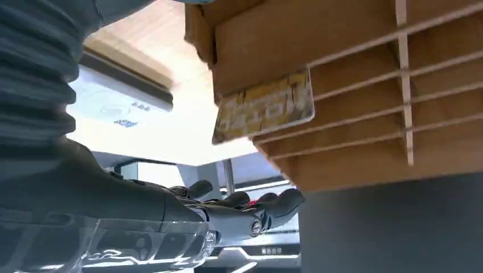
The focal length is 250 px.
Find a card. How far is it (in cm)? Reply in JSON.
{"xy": [263, 107], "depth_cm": 12.8}
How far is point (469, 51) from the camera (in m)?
0.124
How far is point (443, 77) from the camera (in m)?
0.145
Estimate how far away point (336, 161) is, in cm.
23.5
